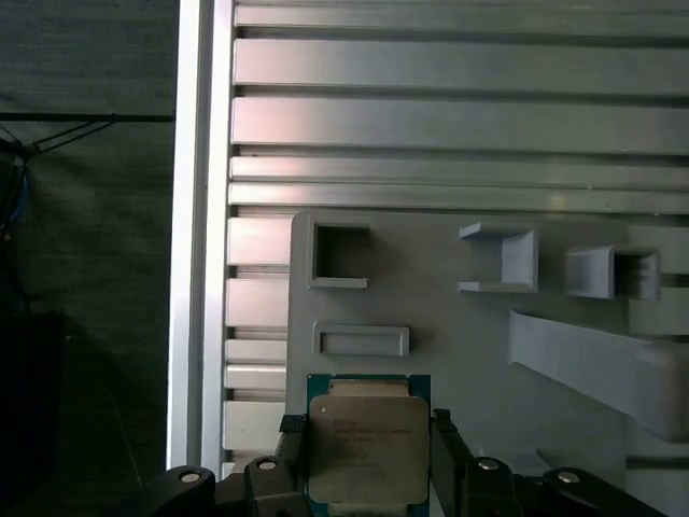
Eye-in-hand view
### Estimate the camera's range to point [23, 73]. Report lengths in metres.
1.159 m

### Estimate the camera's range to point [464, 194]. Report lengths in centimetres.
28.0 cm

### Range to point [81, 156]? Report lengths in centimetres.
115.1 cm

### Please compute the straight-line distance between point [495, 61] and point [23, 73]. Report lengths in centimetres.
136.9 cm

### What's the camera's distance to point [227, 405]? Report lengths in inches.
10.9 in

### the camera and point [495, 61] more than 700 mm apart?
no

